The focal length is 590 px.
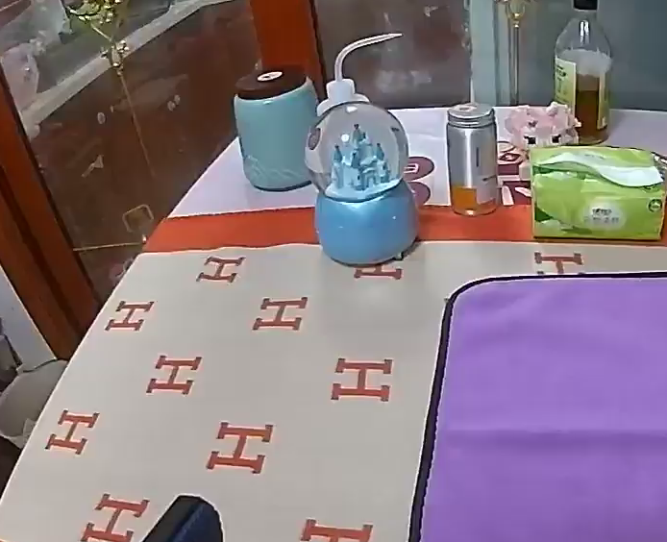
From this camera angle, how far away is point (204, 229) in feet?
2.335

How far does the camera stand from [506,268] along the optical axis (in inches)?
21.51

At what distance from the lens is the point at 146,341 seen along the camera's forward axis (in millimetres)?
565

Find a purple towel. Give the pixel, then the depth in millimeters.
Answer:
(614, 430), 375 millimeters

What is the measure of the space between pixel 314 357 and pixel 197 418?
11.3 cm

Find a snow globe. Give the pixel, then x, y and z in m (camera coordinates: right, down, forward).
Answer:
(359,194), at (0.024, -0.072, 0.555)

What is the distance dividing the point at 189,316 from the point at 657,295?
1.463 feet

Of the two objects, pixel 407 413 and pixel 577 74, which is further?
pixel 577 74

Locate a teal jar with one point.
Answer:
(273, 127)

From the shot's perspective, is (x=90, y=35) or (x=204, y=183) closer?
(x=204, y=183)

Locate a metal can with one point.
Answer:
(472, 160)

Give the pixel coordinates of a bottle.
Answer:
[582,74]

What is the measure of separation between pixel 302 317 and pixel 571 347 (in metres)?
0.242

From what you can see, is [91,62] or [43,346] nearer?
[91,62]

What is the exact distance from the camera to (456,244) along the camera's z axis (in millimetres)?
591

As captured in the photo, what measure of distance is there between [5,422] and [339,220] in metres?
1.272

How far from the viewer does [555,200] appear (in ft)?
1.778

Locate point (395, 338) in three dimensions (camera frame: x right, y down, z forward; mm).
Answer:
(52, 58, 500)

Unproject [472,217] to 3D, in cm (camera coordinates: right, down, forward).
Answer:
(14.8, -5.9, 62.4)

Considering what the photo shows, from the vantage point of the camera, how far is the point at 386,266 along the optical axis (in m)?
0.582

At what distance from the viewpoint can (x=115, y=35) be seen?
98.4cm

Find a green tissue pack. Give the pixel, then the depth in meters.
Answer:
(600, 194), 0.526 meters

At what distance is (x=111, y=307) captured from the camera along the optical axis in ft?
2.046
